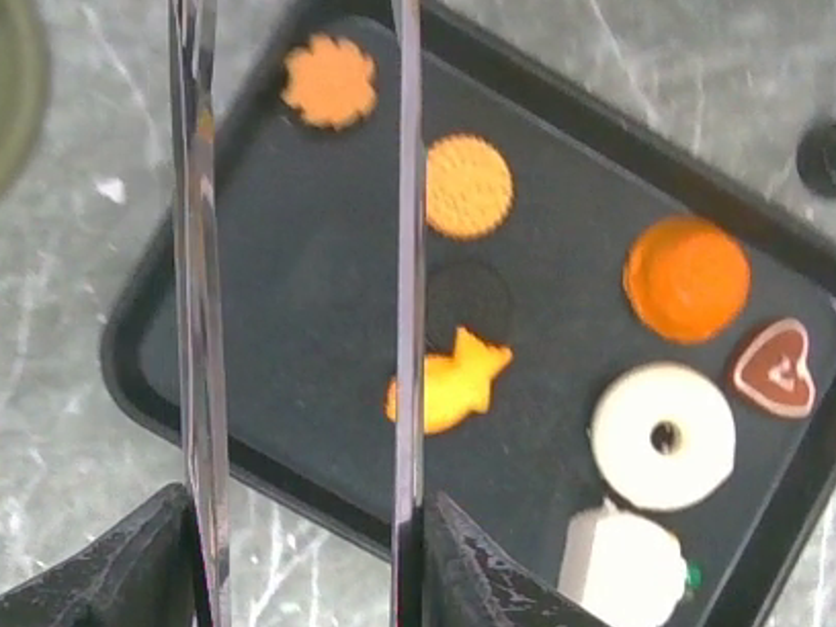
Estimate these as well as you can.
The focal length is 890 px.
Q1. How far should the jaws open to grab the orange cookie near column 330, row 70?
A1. ~41 mm.

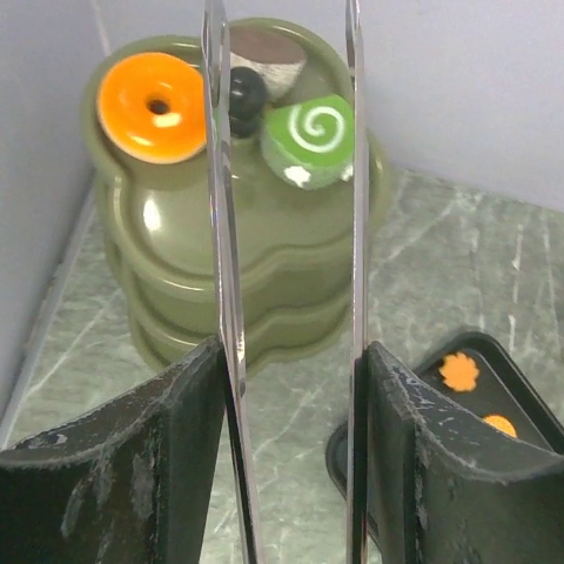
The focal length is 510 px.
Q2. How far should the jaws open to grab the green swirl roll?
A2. ~57 mm.

